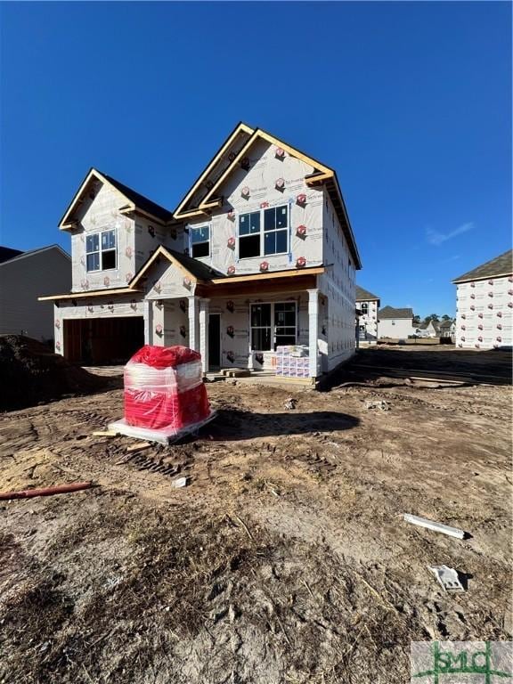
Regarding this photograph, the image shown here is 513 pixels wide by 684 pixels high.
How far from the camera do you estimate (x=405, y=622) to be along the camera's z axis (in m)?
2.04

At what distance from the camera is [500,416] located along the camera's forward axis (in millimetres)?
7082

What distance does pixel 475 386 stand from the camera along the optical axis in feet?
35.5

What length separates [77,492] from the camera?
363 cm

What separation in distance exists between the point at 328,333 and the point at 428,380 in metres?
4.34

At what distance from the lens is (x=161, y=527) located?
296cm

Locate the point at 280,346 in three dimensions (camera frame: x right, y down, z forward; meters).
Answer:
(0.93, 0.15, 11.23)

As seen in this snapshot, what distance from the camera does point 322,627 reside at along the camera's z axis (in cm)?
200

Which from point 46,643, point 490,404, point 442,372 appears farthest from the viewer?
point 442,372

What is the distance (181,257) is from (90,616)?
36.4ft

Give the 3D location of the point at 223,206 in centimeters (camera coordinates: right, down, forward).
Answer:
(-140, -568, 1230)

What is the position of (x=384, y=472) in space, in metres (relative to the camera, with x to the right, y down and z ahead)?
(1.82, 1.86, 4.20)

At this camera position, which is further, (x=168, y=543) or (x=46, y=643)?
(x=168, y=543)

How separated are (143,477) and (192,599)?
2.12 meters

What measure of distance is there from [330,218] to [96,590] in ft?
41.6

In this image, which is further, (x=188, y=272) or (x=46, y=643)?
(x=188, y=272)

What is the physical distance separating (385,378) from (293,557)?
430 inches

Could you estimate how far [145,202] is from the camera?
15367 millimetres

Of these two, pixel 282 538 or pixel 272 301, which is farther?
pixel 272 301

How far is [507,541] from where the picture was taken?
289 cm

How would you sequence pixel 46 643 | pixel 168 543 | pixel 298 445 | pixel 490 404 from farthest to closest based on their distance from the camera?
pixel 490 404 → pixel 298 445 → pixel 168 543 → pixel 46 643

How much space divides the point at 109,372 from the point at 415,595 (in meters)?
14.0

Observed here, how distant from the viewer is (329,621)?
6.70 feet
